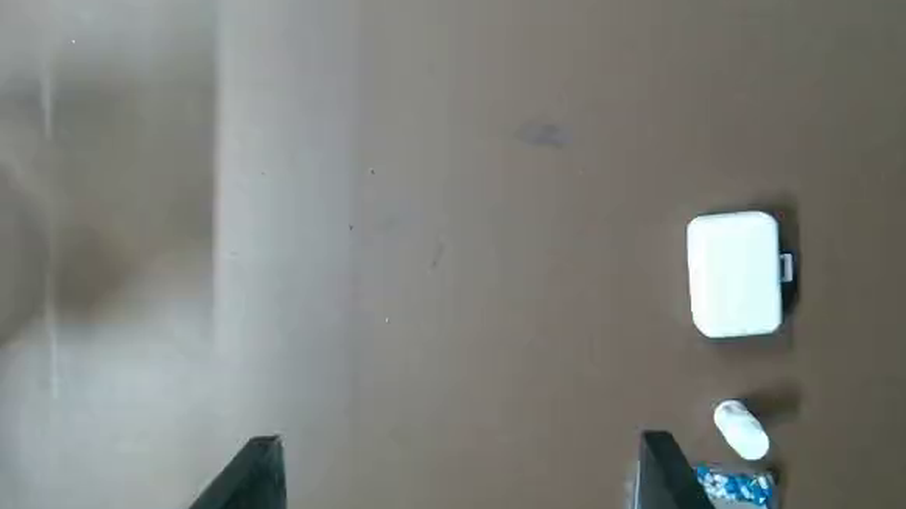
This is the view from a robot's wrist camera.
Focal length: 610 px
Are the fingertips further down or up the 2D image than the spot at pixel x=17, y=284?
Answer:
down
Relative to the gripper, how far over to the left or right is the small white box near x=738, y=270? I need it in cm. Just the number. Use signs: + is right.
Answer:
+21
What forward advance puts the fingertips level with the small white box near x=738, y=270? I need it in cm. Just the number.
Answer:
36
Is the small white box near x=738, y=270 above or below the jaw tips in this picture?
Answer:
above
